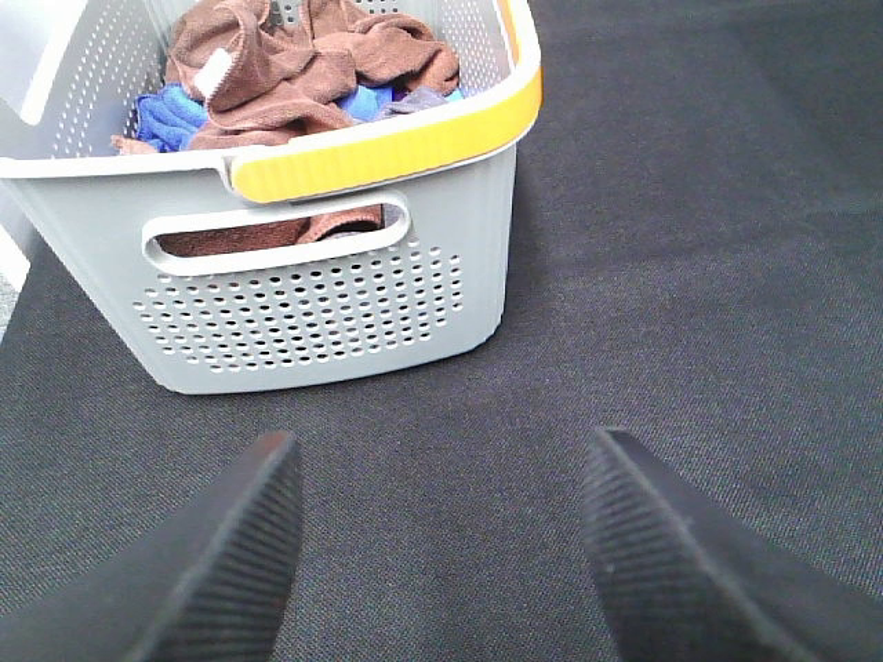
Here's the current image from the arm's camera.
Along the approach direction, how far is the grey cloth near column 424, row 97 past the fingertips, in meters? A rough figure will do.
About 0.44 m along the axis.
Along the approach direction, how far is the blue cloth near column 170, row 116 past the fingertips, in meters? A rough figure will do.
About 0.40 m along the axis.
